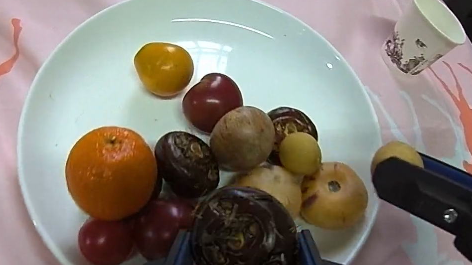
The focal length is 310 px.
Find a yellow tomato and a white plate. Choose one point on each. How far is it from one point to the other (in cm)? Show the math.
Yellow tomato: pixel (162, 68), depth: about 19.4 cm
White plate: pixel (243, 27), depth: about 24.9 cm
Difference in the image plane: about 7.6 cm
Depth difference = 24.9 - 19.4 = 5.5 cm
Distance = sqrt(difference in the image plane^2 + depth difference^2) = sqrt(7.6^2 + 5.5^2) = 9.4 cm
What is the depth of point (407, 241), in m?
0.226
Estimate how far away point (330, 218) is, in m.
0.181
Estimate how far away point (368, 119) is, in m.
0.226
